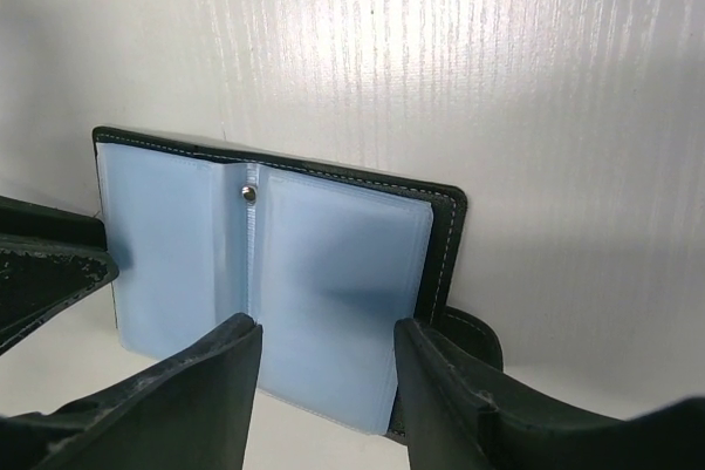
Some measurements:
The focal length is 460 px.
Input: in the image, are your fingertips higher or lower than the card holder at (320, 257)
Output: lower
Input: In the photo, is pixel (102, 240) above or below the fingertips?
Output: above
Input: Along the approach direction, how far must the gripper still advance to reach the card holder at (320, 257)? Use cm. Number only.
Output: 2.9
